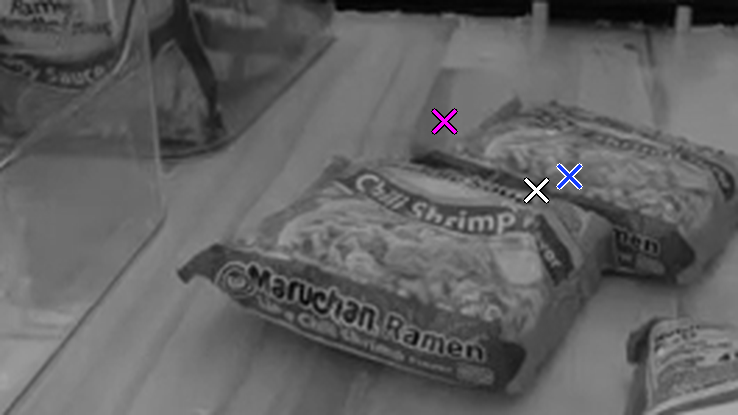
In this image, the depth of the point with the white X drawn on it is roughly 37.7 cm.
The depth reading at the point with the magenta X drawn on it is 54.7 cm.
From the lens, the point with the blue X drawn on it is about 38.5 cm away.
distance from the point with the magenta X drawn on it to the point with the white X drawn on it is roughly 17.6 cm
